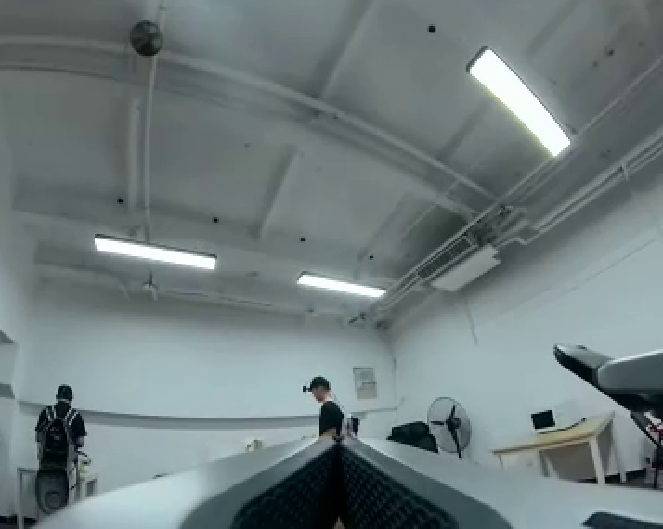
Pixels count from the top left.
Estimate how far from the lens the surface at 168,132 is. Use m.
2.32 metres
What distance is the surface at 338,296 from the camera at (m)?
4.87 metres
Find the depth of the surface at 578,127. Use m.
2.39 metres
